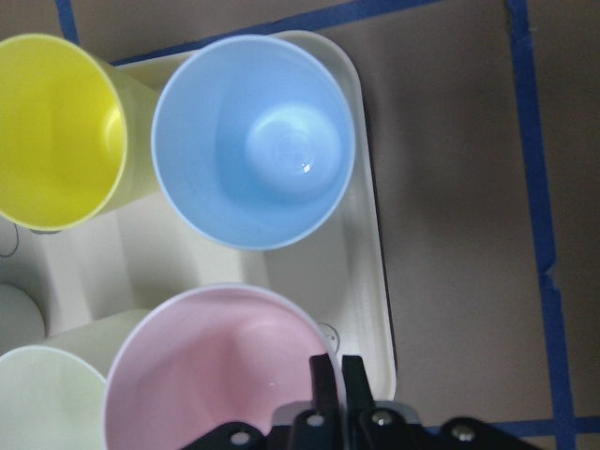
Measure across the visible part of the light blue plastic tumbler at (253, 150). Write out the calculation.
Physical size ≈ 7.7 cm
Opposite edges: (253, 36), (253, 249)
Size in pixels = 249 − 36 = 213 px
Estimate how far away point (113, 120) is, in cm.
24.7
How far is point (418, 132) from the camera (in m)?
0.228
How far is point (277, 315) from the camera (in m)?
0.203
